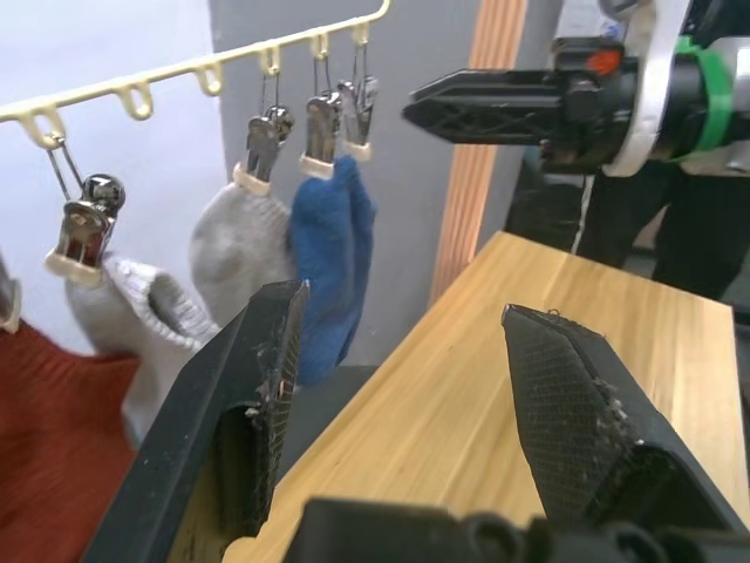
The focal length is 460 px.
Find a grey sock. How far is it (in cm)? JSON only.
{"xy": [240, 252], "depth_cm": 27.6}
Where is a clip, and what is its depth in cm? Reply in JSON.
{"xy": [324, 108], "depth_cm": 25.9}
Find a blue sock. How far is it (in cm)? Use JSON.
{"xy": [321, 208], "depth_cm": 27.6}
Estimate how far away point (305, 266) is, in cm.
29.9
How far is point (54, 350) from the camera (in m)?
0.197
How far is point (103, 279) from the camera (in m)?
0.198
